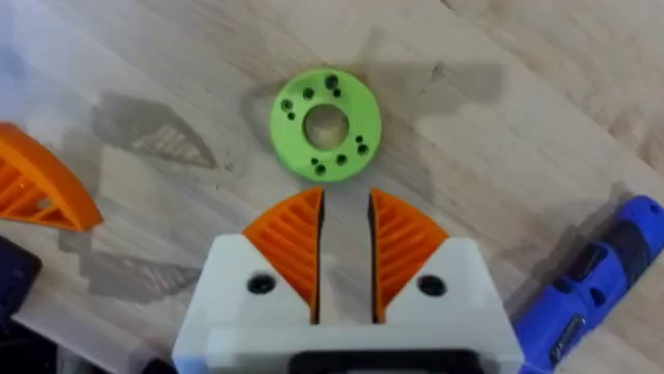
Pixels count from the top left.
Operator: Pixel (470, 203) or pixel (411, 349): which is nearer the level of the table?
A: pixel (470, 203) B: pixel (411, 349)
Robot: A
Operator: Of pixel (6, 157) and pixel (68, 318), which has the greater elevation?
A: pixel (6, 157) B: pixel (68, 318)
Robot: A
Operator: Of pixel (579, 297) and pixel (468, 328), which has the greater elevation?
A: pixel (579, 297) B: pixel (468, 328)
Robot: B
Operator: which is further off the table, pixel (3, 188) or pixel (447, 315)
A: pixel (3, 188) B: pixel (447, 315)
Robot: B
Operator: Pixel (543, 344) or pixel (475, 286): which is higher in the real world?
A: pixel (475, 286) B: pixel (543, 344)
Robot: A
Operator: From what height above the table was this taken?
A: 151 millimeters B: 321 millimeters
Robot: B
